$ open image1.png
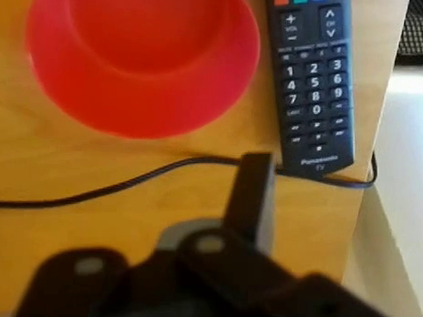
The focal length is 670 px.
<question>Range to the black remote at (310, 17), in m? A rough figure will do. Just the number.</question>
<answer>0.38</answer>
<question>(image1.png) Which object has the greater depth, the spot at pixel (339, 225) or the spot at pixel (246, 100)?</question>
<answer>spot at pixel (339, 225)</answer>
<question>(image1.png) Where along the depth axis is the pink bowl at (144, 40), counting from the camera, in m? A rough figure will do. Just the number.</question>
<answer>0.41</answer>
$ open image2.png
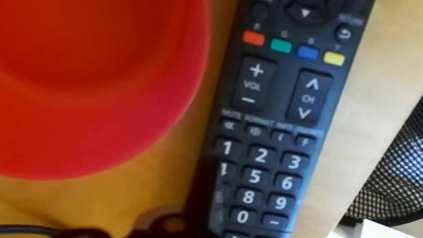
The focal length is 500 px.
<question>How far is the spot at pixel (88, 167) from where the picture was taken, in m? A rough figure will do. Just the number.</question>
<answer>0.19</answer>
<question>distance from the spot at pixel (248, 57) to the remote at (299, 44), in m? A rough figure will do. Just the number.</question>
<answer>0.02</answer>
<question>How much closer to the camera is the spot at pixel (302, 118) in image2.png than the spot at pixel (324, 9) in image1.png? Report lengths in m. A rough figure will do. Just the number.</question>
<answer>0.17</answer>
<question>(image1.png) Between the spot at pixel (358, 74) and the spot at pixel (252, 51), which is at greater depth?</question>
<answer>spot at pixel (358, 74)</answer>
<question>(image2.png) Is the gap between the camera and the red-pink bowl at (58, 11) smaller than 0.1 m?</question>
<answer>no</answer>
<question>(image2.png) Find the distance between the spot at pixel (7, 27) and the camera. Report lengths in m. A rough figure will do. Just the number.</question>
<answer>0.21</answer>
